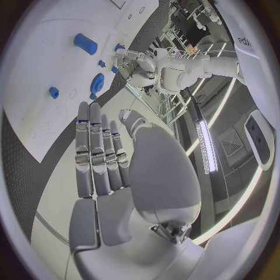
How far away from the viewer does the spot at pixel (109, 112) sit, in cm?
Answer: 124.1 centimeters.
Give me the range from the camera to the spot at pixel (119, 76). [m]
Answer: 0.419 meters.
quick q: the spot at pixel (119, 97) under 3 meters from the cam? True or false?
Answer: True.
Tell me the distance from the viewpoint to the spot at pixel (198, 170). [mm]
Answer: 1845 millimeters.
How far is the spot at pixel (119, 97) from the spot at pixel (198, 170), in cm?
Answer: 255.9 centimeters.
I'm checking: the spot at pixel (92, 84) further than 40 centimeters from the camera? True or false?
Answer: False.
